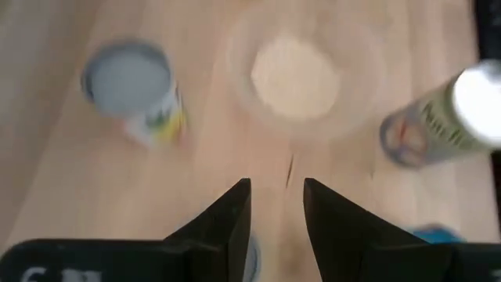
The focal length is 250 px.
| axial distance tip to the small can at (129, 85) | 85 millimeters |
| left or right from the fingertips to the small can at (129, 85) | left |
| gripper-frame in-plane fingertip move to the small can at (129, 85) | left 98 millimeters, up 33 millimeters |
